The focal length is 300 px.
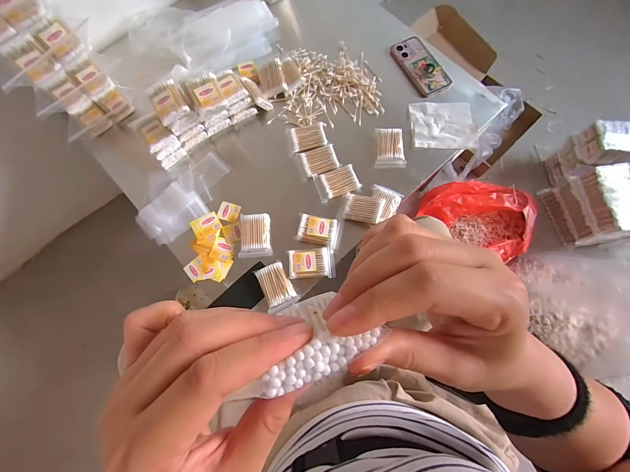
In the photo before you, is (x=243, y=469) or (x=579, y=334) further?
(x=579, y=334)

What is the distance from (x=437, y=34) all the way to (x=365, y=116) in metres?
0.71

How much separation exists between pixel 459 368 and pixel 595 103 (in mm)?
1367

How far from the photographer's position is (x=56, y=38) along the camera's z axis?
19.92 inches

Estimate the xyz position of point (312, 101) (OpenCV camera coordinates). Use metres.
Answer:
(-0.005, -0.308, 0.686)

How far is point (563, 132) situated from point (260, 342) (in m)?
1.38

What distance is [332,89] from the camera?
68.9 centimetres

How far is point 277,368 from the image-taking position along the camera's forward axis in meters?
0.13

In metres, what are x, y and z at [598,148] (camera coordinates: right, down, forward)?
(0.857, -0.264, 0.911)

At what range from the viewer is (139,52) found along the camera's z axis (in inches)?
27.33

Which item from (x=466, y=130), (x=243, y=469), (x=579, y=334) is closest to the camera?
(x=243, y=469)

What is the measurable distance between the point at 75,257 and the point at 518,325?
131.3 centimetres

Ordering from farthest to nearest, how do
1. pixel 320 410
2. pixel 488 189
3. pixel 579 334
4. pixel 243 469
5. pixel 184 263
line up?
1. pixel 488 189
2. pixel 579 334
3. pixel 184 263
4. pixel 320 410
5. pixel 243 469

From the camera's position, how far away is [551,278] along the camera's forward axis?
0.87m

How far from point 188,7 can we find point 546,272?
126.2cm

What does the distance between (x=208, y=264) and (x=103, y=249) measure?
715mm

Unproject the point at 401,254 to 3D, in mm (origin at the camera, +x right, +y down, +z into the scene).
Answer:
(40, 8, 138)

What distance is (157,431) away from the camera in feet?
0.38

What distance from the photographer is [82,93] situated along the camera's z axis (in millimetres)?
592

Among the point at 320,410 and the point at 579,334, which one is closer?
the point at 320,410

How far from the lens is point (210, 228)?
1.990 feet

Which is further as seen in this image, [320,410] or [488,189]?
[488,189]

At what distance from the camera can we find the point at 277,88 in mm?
676
